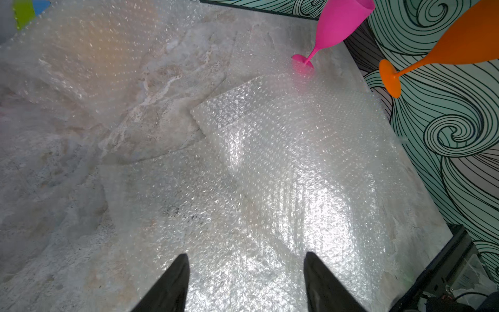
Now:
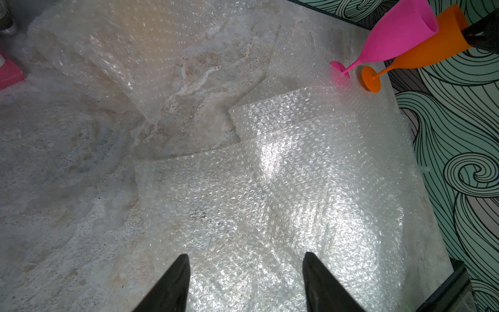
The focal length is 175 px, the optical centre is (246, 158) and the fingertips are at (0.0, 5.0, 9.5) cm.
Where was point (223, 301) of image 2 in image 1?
[204, 290]
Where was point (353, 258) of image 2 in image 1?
[326, 228]
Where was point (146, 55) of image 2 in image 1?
[97, 70]
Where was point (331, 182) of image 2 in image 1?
[292, 159]
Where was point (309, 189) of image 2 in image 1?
[274, 170]
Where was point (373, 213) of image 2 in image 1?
[338, 181]
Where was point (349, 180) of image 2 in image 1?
[309, 154]
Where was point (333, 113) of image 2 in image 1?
[286, 96]
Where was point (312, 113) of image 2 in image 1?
[266, 99]
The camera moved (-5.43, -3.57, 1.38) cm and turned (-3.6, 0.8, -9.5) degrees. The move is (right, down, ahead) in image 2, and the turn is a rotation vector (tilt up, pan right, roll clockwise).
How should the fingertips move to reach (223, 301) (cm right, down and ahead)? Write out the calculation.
Same point in image 1: (204, 290)
Lens distortion: small
Without the rotation = (204, 290) rotated by (3.6, -0.8, 9.5) degrees = (184, 266)
Disparity in x = 184 - 223 = -39 px
Pixels from centre = 184 - 246 = -62 px
Depth = (focal length * move right - pixels from centre * move ahead) / disparity = (175 * (-5.43) - (-62) * 1.38) / (-39) = (-950.25 - (-85.56)) / (-39) = -864.69 / (-39) = 22.2 cm
Right of the camera: about -2.8 cm
Down from the camera: about 17.0 cm
From the fingertips = (right, down, depth) - fingertips = (-2.8, 17.0, 22.2) - (0.0, 5.0, 9.5) = (-2.8, 12.0, 12.7) cm
Between the fingers? no
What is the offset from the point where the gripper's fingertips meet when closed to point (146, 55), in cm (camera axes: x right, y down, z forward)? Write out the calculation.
Same point in image 1: (97, 70)
Lens distortion: small
Without the rotation = (97, 70) rotated by (3.6, -0.8, 9.5) degrees = (105, 29)
Disparity in x = 105 - 146 = -41 px
Pixels from centre = 105 - 246 = -141 px
Depth = (focal length * move right - pixels from centre * move ahead) / disparity = (175 * (-5.43) - (-141) * 1.38) / (-41) = (-950.25 - (-194.58)) / (-41) = -755.67 / (-41) = 18.4 cm
Right of the camera: about -10.5 cm
Down from the camera: about -10.2 cm
From the fingertips = (right, down, depth) - fingertips = (-10.5, -10.2, 18.4) - (0.0, 5.0, 9.5) = (-10.5, -15.2, 8.9) cm
Between the fingers? no
